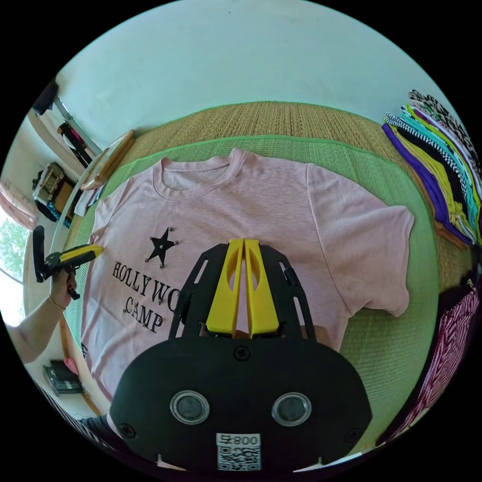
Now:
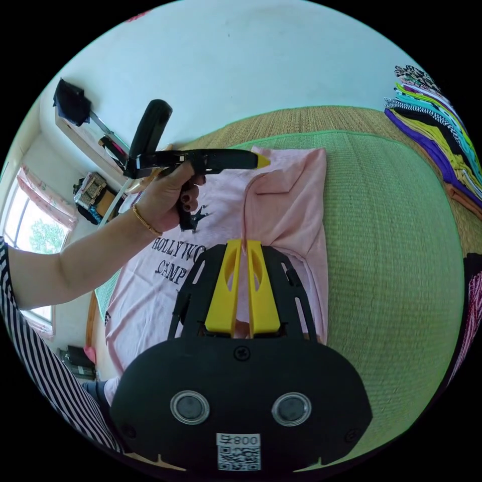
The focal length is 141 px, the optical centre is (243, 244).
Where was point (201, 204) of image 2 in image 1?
[166, 223]
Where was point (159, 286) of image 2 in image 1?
[133, 331]
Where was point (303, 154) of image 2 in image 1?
[298, 169]
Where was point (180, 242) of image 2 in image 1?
[146, 276]
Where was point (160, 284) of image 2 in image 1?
[134, 329]
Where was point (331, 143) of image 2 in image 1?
[330, 159]
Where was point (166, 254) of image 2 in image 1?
[132, 290]
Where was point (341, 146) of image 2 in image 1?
[342, 165]
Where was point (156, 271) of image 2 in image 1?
[125, 309]
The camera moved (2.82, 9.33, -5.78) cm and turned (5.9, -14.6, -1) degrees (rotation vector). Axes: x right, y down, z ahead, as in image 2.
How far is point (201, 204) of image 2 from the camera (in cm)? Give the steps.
In image 1: (166, 223)
Lens distortion: too large to triangulate
Estimated depth ≈ 35.9 cm
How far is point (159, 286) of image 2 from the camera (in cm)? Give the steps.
In image 1: (133, 331)
Lens distortion: too large to triangulate
Estimated depth ≈ 29.2 cm
